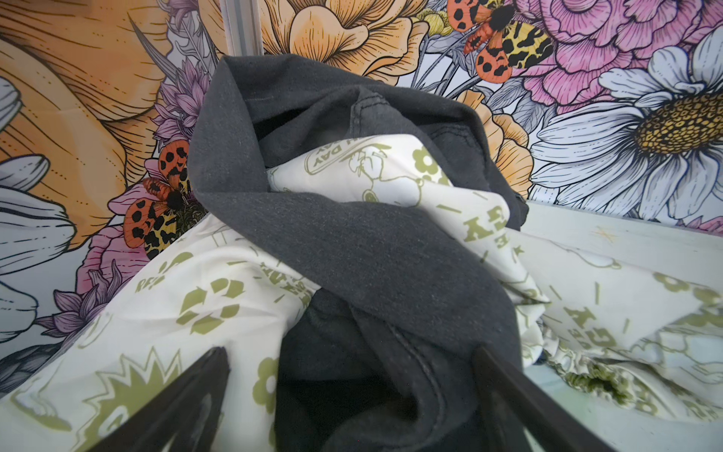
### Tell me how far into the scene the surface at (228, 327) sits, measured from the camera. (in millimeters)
The distance from the camera to the surface at (228, 327) is 100 mm.

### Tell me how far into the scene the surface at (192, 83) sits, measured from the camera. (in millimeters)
The distance from the camera to the surface at (192, 83) is 332 mm.

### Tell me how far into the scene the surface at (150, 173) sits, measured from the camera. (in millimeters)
The distance from the camera to the surface at (150, 173) is 293 mm.

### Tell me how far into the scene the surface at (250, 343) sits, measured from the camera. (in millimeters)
The distance from the camera to the surface at (250, 343) is 97 mm.

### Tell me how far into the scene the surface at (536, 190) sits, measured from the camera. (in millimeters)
The distance from the camera to the surface at (536, 190) is 437 mm.

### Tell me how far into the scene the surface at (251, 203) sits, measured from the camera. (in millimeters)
The distance from the camera to the surface at (251, 203) is 134 mm.

